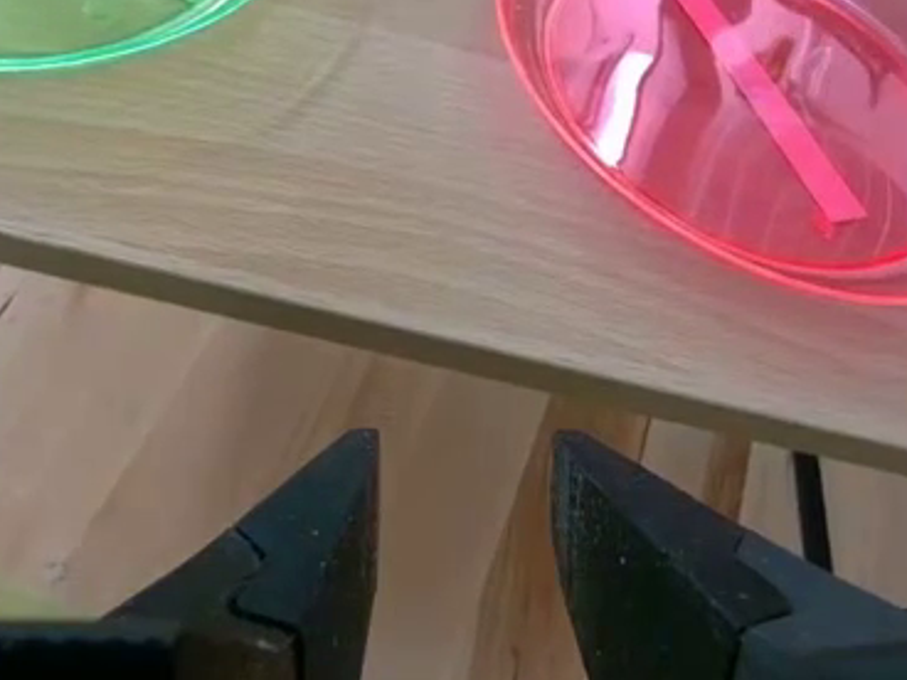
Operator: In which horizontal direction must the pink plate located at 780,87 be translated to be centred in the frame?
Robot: left
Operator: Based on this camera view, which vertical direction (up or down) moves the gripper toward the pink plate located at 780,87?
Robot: up
